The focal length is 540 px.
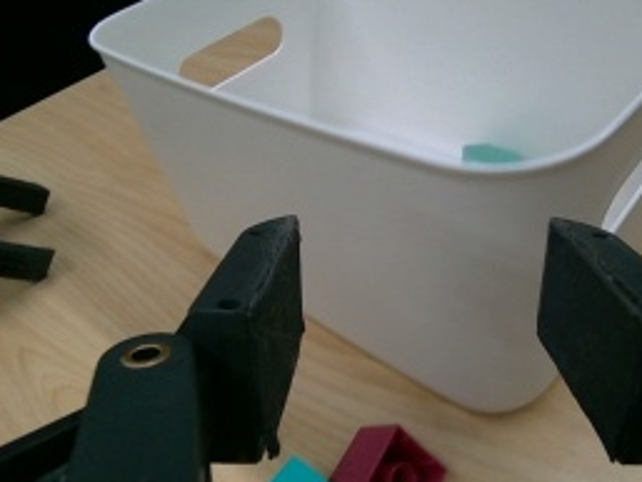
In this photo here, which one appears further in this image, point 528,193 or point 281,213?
point 281,213

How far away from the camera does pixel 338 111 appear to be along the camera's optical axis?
1.366ft

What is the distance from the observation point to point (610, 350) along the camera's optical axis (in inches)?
2.94

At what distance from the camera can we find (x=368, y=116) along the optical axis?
41.2 centimetres

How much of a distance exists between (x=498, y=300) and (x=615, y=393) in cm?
10.6

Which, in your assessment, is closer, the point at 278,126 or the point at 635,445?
the point at 635,445

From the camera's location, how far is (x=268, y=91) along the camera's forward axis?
376mm

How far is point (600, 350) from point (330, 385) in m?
0.209

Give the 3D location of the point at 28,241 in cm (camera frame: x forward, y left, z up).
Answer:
(42.3, 21.4, 0.0)

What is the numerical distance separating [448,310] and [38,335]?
0.876ft

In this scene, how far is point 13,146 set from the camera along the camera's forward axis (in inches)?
21.34

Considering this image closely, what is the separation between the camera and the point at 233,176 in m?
0.243

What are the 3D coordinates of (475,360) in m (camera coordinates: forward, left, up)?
(0.208, -0.061, -0.047)

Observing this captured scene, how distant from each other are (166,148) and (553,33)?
211mm

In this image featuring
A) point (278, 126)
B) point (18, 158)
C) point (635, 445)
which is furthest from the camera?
point (18, 158)

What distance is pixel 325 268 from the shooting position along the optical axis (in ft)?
0.785

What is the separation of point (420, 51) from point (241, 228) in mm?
171

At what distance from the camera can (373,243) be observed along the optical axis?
195 millimetres

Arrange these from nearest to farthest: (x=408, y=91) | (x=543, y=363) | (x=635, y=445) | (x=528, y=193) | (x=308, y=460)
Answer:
(x=635, y=445) < (x=528, y=193) < (x=543, y=363) < (x=308, y=460) < (x=408, y=91)

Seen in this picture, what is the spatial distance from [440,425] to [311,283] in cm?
9.0

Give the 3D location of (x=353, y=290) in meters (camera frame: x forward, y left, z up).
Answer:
(0.234, -0.015, -0.022)

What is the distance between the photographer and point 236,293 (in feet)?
0.254

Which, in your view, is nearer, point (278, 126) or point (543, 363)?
point (278, 126)
